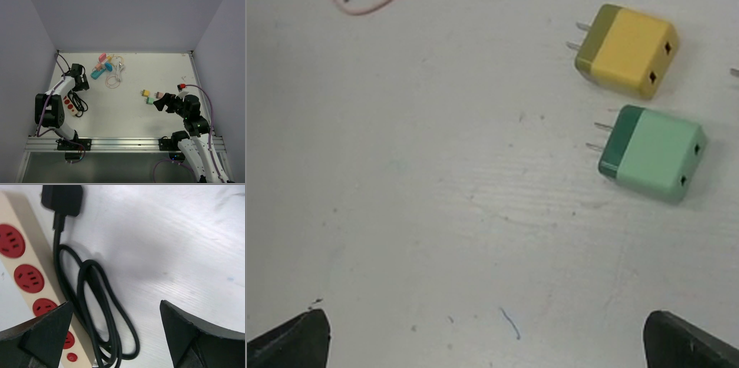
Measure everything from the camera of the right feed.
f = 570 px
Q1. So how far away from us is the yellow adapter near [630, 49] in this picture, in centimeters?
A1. Roughly 32.1cm.

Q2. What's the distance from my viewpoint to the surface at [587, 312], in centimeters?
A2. Roughly 32.4cm.

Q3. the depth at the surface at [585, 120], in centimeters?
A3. Roughly 35.3cm.

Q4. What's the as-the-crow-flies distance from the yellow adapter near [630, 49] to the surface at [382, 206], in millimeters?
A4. Roughly 208mm.

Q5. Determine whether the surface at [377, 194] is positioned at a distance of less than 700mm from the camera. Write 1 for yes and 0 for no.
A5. 1

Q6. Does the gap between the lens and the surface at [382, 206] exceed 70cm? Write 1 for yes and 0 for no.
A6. 0

